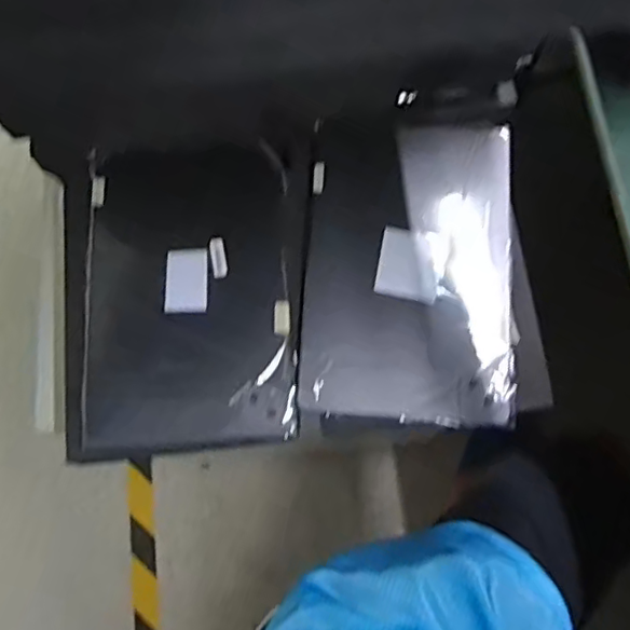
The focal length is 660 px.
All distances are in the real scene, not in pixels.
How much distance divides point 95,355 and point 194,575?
0.678m

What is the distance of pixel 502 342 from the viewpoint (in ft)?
1.740

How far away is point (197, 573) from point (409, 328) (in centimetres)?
74.8

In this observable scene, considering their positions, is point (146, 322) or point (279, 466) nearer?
point (146, 322)

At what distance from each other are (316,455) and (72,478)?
0.418 m

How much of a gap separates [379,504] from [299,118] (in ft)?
2.275

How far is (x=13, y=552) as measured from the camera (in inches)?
43.15

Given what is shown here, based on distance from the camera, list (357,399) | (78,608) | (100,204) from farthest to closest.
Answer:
1. (78,608)
2. (100,204)
3. (357,399)

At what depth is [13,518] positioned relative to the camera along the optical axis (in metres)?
1.116

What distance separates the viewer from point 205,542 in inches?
43.33

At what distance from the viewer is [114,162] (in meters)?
0.578

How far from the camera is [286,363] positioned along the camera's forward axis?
52.8 cm

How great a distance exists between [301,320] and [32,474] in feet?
2.658

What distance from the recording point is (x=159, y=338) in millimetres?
541

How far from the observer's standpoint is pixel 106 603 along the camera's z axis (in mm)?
1070

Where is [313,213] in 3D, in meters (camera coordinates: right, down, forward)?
(-0.001, -0.087, 0.562)

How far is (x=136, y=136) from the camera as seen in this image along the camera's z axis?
572 millimetres

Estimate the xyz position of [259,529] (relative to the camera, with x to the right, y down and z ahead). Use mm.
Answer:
(-93, 359, 1104)

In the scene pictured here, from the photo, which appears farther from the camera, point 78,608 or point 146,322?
point 78,608

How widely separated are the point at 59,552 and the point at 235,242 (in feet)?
2.585

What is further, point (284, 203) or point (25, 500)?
point (25, 500)

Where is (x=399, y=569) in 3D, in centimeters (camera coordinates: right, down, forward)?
(7.7, 23.0, 59.5)

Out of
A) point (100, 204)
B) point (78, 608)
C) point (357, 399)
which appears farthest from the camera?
point (78, 608)
